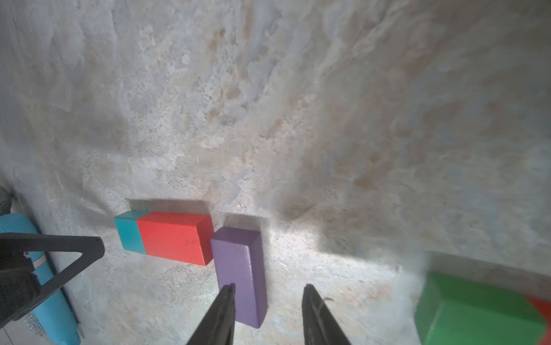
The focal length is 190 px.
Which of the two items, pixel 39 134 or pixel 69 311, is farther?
pixel 69 311

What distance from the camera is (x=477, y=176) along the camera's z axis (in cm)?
7.7

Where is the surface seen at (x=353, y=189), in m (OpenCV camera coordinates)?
(0.043, 0.004, 0.098)

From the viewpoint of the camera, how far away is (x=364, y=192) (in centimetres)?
9.6

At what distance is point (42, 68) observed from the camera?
0.175 metres

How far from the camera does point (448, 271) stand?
90mm

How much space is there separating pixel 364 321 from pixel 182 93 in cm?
17.1

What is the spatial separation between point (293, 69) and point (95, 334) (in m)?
0.470

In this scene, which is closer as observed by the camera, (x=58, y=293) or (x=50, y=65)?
(x=50, y=65)

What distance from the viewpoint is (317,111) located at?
9.5cm

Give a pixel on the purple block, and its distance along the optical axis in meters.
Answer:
(235, 257), 0.120 meters

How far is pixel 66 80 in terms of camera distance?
166mm

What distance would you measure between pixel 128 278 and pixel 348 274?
0.239 metres

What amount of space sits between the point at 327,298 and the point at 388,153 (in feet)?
0.290

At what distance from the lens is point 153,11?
11.5 centimetres

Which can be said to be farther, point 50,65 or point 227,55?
point 50,65

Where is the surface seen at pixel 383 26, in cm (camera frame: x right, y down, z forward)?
(4.6, -5.7, 7.7)

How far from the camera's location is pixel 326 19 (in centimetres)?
8.3
